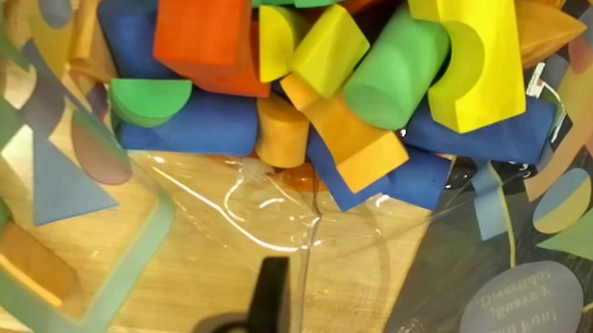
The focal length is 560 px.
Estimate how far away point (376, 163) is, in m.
0.313
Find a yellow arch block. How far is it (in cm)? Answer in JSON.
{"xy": [282, 24], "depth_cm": 27.8}
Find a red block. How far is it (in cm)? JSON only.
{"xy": [204, 48], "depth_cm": 24.4}
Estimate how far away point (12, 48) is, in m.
0.219
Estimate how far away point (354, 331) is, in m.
0.518
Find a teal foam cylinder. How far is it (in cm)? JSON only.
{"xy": [384, 92], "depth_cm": 29.0}
